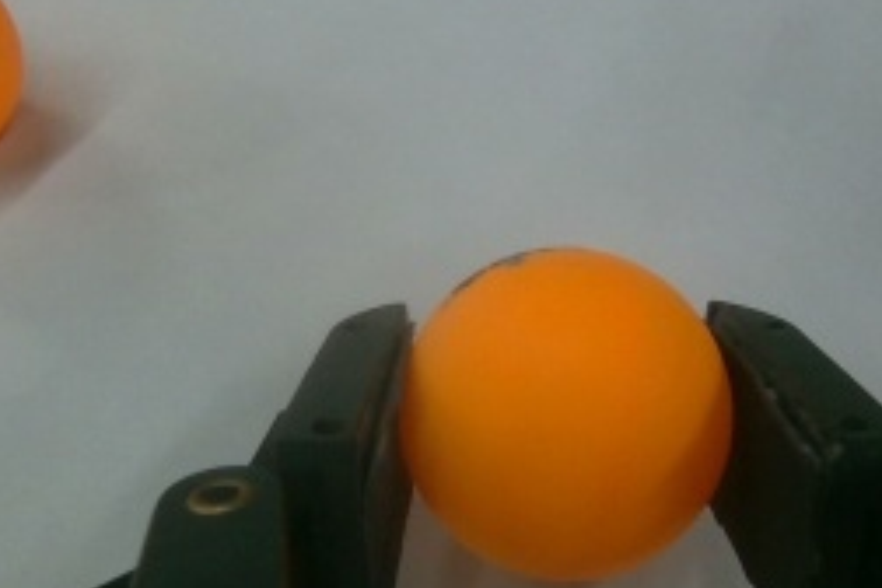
Q: What would you say the width of the orange ball at 568,383 is? (in millimeters) No need to be exact.
A: 33mm
